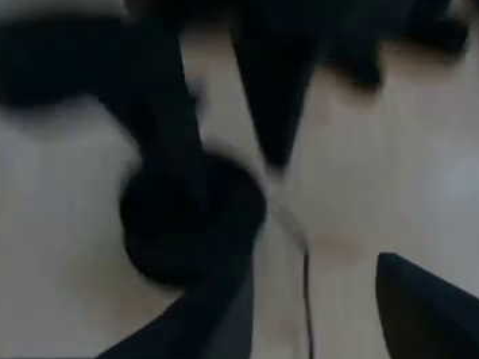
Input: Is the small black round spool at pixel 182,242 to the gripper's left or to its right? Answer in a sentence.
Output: Relative to my fingers, the small black round spool at pixel 182,242 is on my left.
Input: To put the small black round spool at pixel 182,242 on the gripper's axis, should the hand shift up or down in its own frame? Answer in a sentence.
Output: In the end effector's frame, pointing straight at the small black round spool at pixel 182,242 requires the gripper to move down.
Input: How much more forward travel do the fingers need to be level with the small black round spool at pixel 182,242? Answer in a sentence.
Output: The approach-axis offset between the TCP and the small black round spool at pixel 182,242 is 10.9 cm.
